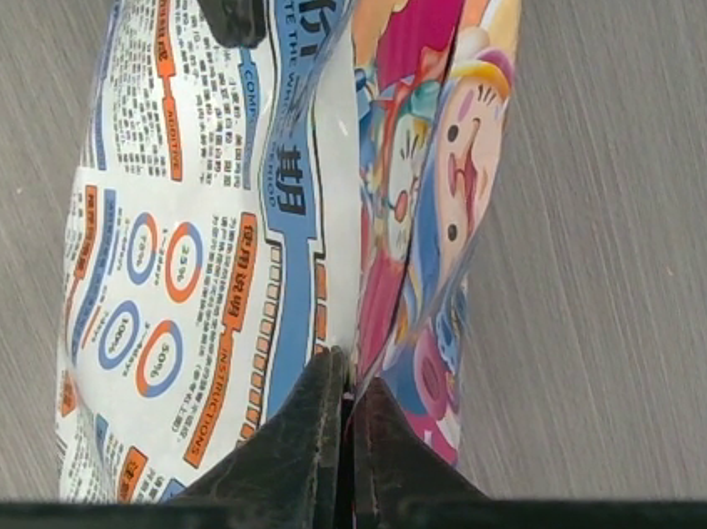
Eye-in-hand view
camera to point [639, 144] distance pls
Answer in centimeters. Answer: 47.3cm
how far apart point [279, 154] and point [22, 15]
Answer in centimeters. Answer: 27.3cm
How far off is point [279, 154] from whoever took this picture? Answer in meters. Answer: 0.168m
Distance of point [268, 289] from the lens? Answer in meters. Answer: 0.176m
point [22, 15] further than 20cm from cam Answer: Yes
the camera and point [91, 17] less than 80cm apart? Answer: Yes
